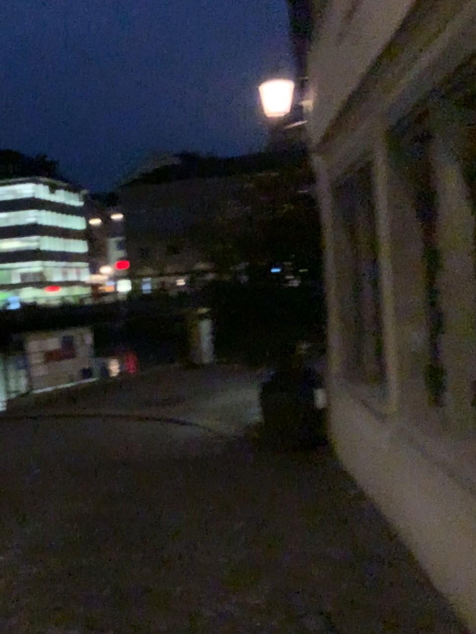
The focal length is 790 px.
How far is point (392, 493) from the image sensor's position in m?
4.75

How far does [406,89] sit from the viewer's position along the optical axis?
11.9 ft

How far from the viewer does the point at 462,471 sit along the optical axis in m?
3.09

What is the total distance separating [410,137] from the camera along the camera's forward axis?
156 inches

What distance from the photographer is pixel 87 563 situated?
413 cm

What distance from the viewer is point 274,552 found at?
4.20 m

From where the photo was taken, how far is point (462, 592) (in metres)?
3.25

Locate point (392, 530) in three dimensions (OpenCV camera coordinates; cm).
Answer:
(89, 124, 452)

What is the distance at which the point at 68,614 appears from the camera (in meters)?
3.42

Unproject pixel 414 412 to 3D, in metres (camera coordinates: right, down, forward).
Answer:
(1.00, 0.55, 4.51)

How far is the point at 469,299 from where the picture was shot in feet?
11.6

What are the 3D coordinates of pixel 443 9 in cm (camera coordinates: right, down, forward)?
(75, -112, 299)
